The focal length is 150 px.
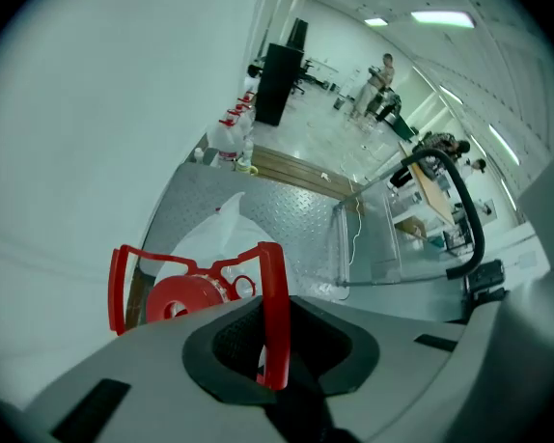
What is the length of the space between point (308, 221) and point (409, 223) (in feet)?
6.086

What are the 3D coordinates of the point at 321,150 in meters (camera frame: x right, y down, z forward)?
(0.671, -1.075, 2.016)

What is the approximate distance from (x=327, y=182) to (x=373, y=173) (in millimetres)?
1174

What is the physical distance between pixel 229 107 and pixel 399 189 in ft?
9.988

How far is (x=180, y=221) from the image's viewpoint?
0.631 meters

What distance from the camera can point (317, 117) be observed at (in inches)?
99.31

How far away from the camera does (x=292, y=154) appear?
1769 millimetres

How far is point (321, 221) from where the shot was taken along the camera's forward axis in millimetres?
865

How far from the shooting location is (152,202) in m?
0.603

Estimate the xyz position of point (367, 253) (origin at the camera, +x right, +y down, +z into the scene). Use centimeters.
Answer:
(77.1, 26.8, 111.1)

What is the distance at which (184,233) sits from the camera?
0.619 m

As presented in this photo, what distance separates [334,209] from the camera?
3.062 ft

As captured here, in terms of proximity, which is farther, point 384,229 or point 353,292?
point 353,292

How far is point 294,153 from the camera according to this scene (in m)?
1.791

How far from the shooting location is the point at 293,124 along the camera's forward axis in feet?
6.957

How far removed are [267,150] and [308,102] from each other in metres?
2.437

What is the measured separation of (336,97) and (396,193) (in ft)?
12.432

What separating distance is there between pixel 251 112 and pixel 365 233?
1616 millimetres

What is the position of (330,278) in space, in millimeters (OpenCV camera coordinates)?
(297, 314, 744)

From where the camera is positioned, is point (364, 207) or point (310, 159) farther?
point (310, 159)

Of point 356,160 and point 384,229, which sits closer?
point 384,229

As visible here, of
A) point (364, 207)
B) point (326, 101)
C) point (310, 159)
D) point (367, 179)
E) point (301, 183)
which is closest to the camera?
point (364, 207)

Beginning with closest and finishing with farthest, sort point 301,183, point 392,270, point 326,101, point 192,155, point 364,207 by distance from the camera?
point 392,270, point 364,207, point 192,155, point 301,183, point 326,101
